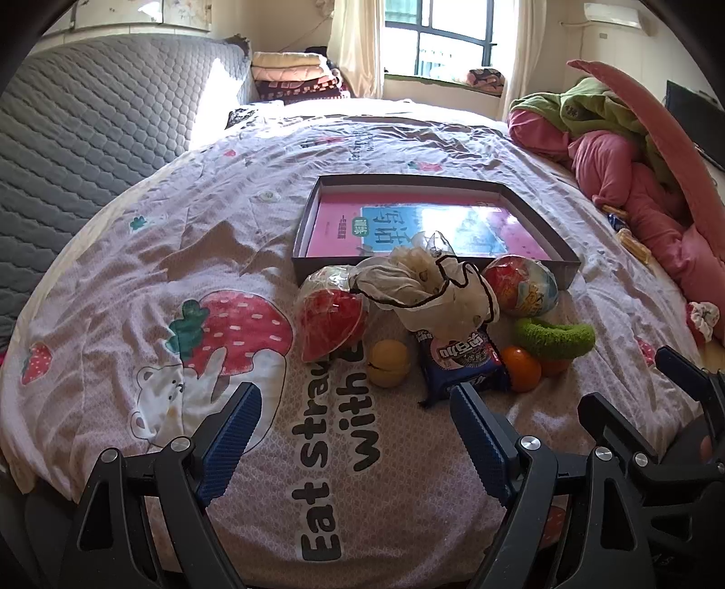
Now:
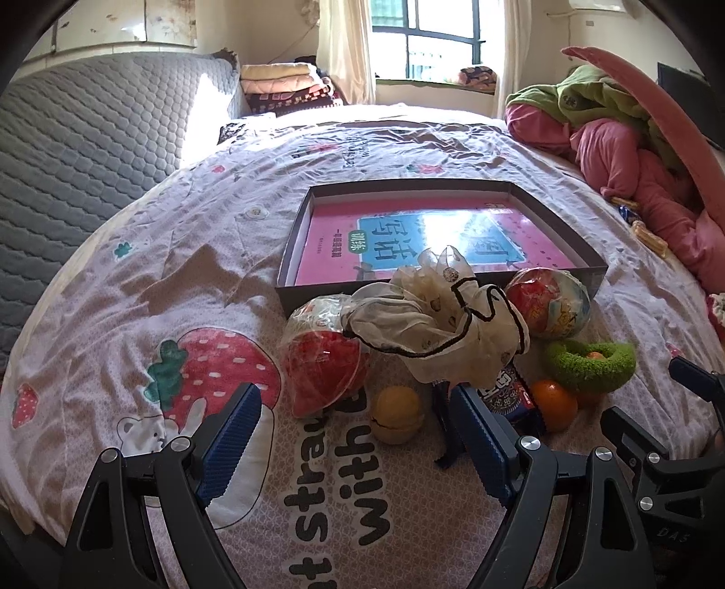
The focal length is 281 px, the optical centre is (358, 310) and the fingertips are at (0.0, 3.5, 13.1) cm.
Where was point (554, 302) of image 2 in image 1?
[523, 283]
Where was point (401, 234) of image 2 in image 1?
[399, 223]
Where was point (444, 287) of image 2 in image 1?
[430, 262]
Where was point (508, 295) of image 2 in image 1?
[483, 274]
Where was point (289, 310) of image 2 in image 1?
[302, 277]
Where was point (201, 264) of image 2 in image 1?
[219, 238]
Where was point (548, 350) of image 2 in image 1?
[517, 323]
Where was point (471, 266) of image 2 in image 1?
[455, 251]
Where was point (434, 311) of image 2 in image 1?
[422, 280]
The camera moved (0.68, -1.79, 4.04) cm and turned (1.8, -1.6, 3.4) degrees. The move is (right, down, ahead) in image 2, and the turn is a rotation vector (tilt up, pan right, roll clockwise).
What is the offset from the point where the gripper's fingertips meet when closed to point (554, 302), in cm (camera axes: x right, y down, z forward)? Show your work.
Same point in image 1: (523, 283)
Lens distortion: too large to triangulate
Estimated depth ≈ 15.3 cm
Right of the camera ≈ 13.0 cm
Down from the camera ≈ -0.5 cm
Offset = (right, down, depth) - fingertips = (13.0, -0.5, 15.3) - (0.0, 3.5, 13.1) = (13.0, -4.0, 2.2) cm
Between the fingers? no
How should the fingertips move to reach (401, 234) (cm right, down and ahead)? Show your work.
Same point in image 1: (399, 223)
Lens distortion: small
Without the rotation = (399, 223) rotated by (-1.8, 1.6, -3.4) degrees = (402, 230)
Shift in y = 230 - 234 = -4 px, too small to triangulate
Estimated depth ≈ 29.4 cm
Right of the camera ≈ 4.7 cm
Down from the camera ≈ -8.2 cm
Offset = (right, down, depth) - fingertips = (4.7, -8.2, 29.4) - (0.0, 3.5, 13.1) = (4.7, -11.7, 16.3) cm
Between the fingers? no
